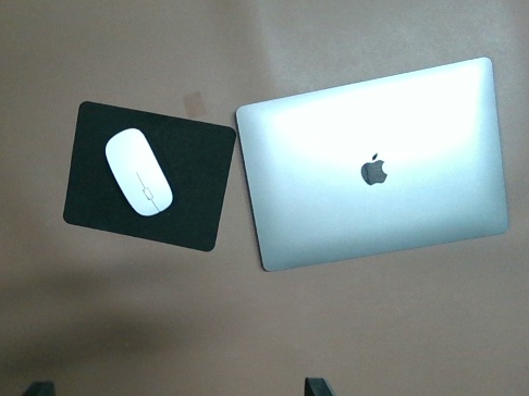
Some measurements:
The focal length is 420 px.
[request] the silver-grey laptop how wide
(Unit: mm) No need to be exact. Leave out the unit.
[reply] 209
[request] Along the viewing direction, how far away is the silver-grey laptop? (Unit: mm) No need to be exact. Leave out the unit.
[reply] 512
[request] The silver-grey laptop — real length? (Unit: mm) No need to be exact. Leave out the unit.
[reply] 301
